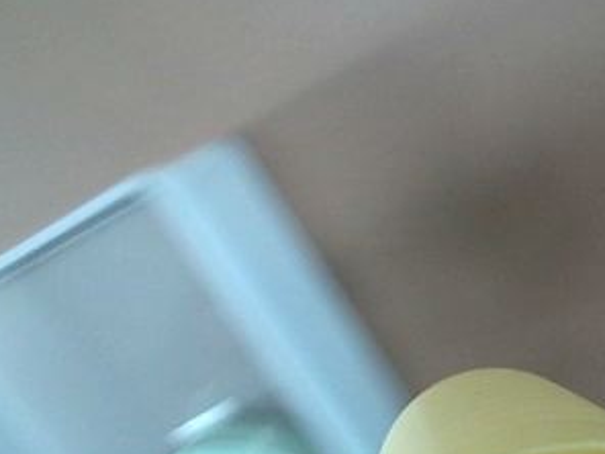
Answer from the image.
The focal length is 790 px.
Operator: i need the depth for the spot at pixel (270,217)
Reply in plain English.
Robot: The spot at pixel (270,217) appears at a camera distance of 41.0 cm.
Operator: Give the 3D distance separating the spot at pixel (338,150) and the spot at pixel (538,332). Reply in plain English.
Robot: distance from the spot at pixel (338,150) to the spot at pixel (538,332) is roughly 14.1 cm
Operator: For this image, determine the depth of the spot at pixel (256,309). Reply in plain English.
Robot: The camera sees the spot at pixel (256,309) at a depth of 39.8 cm.
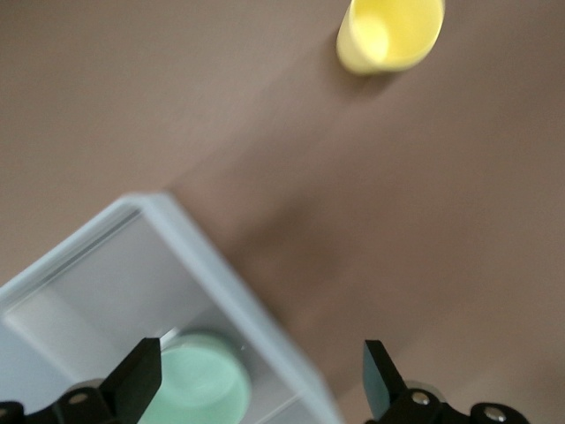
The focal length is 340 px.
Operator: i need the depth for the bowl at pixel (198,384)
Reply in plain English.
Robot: The bowl at pixel (198,384) appears at a camera distance of 39.8 cm.
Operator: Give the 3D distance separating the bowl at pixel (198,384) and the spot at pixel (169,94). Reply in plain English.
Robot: distance from the bowl at pixel (198,384) to the spot at pixel (169,94) is roughly 32.2 cm
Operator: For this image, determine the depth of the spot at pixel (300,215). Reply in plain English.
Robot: The camera sees the spot at pixel (300,215) at a depth of 36.8 cm.
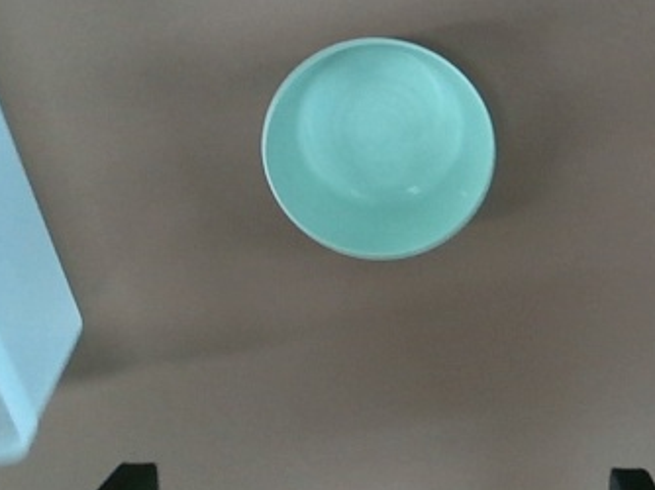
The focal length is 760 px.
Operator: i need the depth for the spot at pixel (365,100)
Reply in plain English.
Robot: The spot at pixel (365,100) appears at a camera distance of 41.9 cm.
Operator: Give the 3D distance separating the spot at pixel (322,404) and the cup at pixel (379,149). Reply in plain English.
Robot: distance from the spot at pixel (322,404) to the cup at pixel (379,149) is roughly 18.7 cm
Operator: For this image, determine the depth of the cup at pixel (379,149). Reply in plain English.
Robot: The camera sees the cup at pixel (379,149) at a depth of 43.3 cm.
